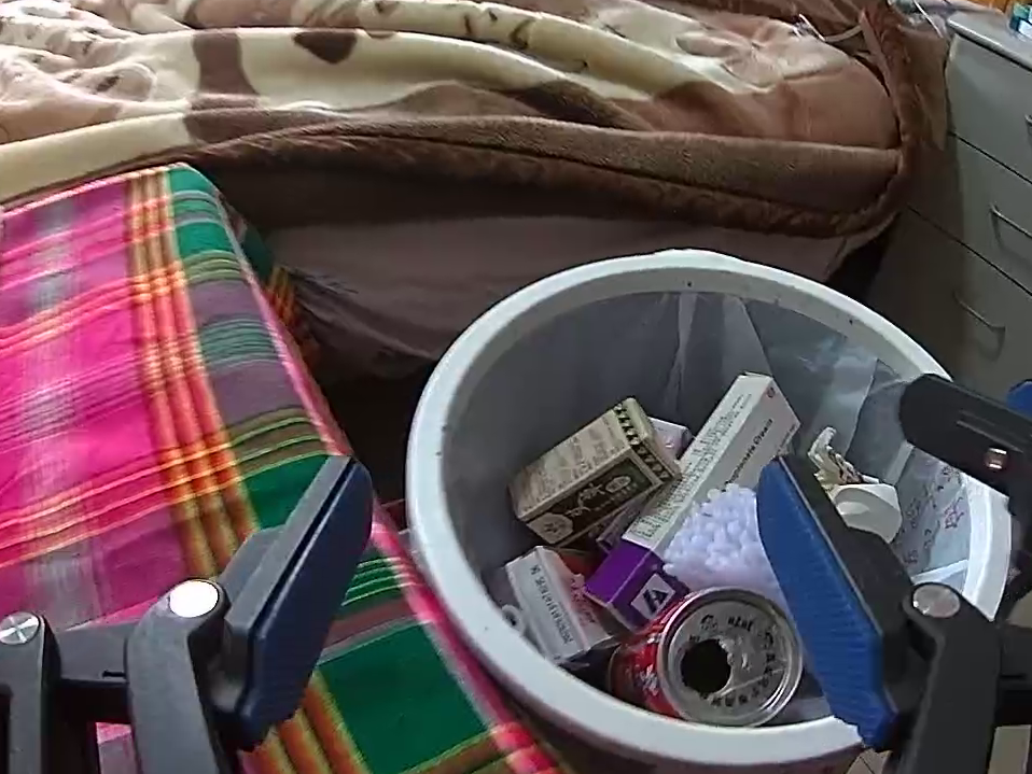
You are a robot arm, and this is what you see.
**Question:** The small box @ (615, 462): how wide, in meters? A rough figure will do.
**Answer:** 0.04 meters.

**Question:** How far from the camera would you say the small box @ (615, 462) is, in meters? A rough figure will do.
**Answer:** 0.28 meters.

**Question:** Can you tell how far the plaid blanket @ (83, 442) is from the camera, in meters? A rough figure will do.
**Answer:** 0.21 meters.

